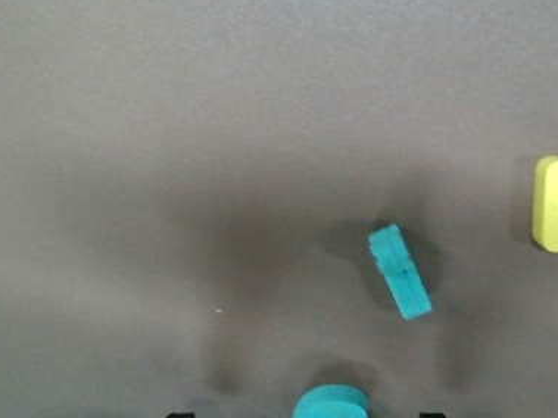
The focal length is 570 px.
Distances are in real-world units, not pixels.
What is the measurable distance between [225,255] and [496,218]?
2.82 inches

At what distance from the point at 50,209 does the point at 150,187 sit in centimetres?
2.7

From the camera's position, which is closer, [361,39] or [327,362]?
[361,39]

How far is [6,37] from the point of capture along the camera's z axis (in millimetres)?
145

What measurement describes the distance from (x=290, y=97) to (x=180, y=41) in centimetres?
2.9

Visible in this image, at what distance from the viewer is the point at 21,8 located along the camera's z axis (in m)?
0.143

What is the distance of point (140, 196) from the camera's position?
151 millimetres

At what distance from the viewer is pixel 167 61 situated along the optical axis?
5.60 inches

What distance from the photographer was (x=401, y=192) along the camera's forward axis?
0.473 ft

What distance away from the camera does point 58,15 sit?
142 mm

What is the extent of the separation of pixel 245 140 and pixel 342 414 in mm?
79

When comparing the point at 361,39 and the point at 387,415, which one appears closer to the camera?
the point at 361,39

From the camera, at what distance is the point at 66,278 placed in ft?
0.522

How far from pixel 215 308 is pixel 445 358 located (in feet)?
0.213

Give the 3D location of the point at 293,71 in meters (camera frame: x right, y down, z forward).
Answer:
(0.004, -0.033, 0.140)

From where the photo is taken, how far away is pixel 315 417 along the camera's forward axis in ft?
0.512

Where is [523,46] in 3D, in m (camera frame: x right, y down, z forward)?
(0.059, -0.039, 0.132)

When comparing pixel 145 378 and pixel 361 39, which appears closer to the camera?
pixel 361 39

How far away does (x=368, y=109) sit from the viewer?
0.459ft

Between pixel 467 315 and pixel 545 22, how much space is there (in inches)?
3.04

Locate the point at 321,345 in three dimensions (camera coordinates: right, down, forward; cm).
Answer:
(1.2, 3.8, 15.7)
